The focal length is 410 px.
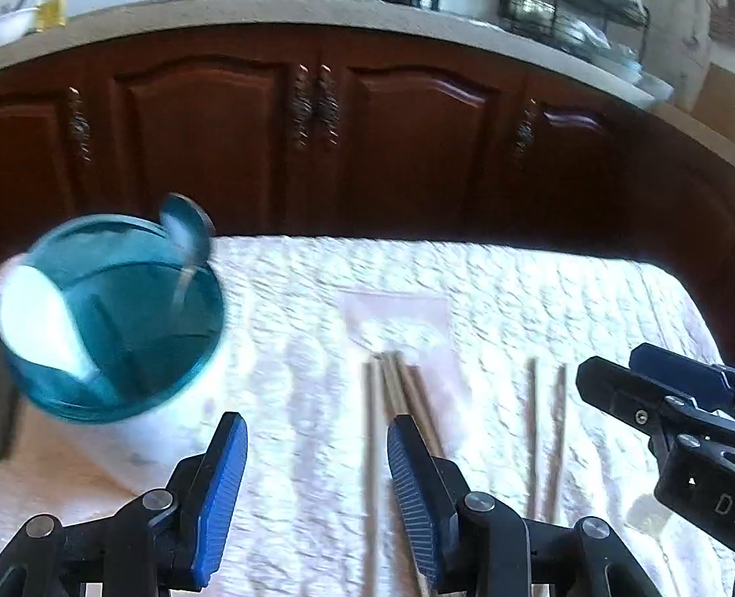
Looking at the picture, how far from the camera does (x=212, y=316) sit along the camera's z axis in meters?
0.192

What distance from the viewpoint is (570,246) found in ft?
3.154

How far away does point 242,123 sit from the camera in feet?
2.061

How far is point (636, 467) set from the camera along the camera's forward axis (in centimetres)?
27.3

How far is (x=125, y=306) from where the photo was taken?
0.213 m

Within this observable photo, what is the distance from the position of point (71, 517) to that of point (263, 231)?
656mm

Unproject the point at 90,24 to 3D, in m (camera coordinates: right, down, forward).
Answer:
(-0.409, -0.450, 0.415)

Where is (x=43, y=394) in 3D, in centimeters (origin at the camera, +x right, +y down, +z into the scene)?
(-14.7, 4.2, 13.7)

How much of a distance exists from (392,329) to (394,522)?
16.3 centimetres

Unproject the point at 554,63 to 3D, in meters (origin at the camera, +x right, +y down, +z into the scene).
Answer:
(0.377, -0.459, 0.634)

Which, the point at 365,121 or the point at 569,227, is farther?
the point at 569,227

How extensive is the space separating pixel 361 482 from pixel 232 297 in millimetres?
180

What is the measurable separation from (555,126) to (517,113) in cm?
10.4

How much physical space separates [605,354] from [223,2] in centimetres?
68.7

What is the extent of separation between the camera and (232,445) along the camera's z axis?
0.097 metres

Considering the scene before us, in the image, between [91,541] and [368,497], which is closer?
[91,541]

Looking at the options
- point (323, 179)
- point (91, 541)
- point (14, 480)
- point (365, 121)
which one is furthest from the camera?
point (323, 179)

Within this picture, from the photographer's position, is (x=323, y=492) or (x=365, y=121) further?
(x=365, y=121)

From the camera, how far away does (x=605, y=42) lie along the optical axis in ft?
2.958

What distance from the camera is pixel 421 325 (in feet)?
1.146

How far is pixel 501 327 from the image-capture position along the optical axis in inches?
14.36

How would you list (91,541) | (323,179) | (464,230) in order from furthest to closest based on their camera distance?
(464,230) > (323,179) > (91,541)

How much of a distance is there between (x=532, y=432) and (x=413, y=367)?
0.113 metres
